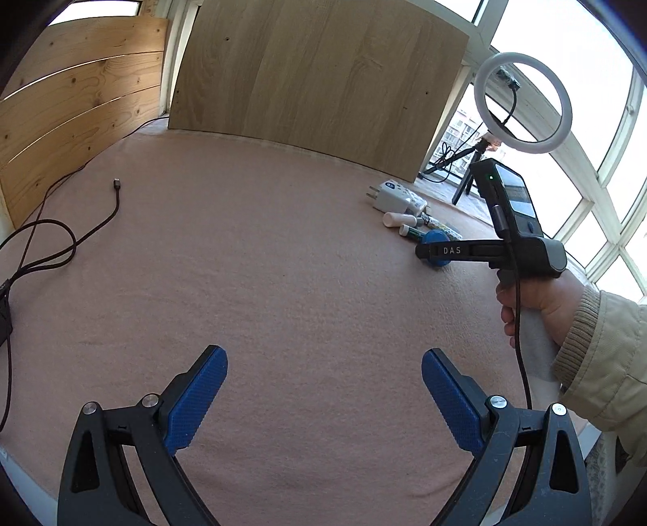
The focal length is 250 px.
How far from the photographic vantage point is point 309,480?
0.115m

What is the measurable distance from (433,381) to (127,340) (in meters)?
0.193

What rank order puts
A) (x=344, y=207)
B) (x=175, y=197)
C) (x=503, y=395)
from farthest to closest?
(x=344, y=207) → (x=175, y=197) → (x=503, y=395)

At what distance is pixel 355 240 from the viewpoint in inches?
11.29

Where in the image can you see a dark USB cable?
[104, 223]

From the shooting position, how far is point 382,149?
45.6 centimetres

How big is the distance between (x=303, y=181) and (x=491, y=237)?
0.430 m

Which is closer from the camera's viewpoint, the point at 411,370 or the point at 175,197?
the point at 411,370

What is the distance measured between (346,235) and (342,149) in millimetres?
264

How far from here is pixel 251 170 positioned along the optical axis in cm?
33.0

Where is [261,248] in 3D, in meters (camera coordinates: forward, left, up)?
(0.233, 0.061, 0.026)

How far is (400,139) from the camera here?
0.442 meters

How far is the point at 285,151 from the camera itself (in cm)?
40.9

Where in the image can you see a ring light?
[522, 105]

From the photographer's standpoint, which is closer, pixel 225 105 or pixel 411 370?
pixel 411 370

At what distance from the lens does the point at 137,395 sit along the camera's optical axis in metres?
0.113

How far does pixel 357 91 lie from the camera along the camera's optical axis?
379 millimetres

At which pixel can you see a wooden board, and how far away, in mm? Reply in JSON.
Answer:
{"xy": [316, 73], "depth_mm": 353}

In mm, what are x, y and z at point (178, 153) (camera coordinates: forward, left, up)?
(314, 233, 194)

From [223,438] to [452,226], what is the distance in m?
0.435
